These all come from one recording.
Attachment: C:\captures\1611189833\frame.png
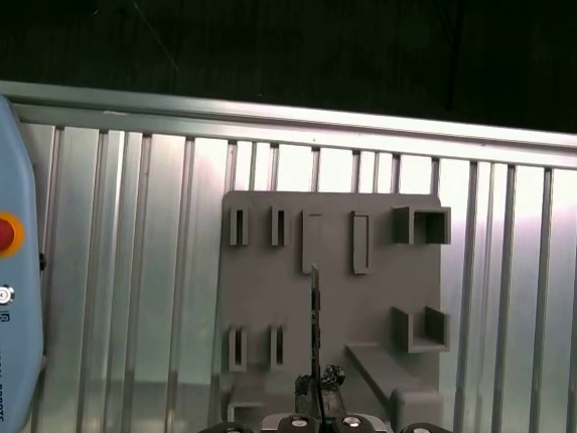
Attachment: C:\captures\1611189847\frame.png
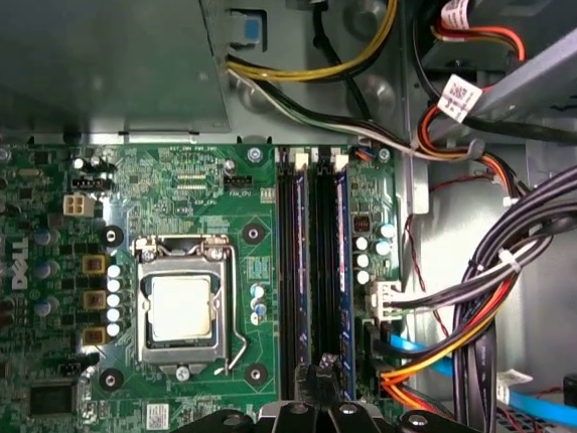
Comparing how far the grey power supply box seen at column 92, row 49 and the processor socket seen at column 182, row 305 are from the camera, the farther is the processor socket.
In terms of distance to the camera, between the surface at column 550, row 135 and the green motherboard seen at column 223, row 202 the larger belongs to the green motherboard seen at column 223, row 202.
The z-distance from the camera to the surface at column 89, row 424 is 8.0 in.
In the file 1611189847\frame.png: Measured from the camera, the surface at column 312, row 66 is 9.4 in away.
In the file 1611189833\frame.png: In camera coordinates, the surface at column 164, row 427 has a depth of 14.3 in.
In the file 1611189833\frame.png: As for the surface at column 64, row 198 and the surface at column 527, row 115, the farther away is the surface at column 527, row 115.
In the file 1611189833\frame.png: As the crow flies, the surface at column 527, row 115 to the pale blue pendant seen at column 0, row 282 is 53.3 in.
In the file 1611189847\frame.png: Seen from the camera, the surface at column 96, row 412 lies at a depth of 8.0 in.
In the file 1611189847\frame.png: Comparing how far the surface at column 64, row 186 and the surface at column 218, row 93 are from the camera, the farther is the surface at column 64, row 186.
